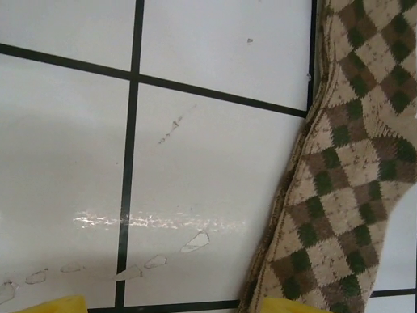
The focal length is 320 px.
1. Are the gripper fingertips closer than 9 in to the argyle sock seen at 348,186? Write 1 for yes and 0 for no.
1
